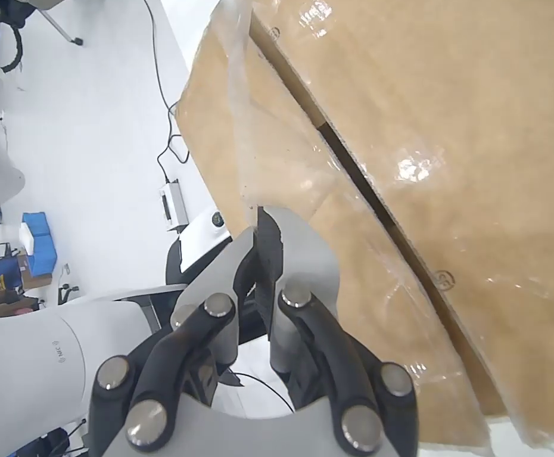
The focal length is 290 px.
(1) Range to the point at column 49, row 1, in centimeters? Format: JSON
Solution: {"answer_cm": 17.8}
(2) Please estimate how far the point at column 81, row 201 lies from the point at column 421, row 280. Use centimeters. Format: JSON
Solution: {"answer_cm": 277.1}
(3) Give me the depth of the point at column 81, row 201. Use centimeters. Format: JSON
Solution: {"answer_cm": 228.6}
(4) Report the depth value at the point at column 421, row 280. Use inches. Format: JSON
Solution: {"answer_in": 6.0}
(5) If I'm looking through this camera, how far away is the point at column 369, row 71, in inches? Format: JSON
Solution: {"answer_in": 5.8}
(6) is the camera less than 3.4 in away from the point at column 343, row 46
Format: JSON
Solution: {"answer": false}
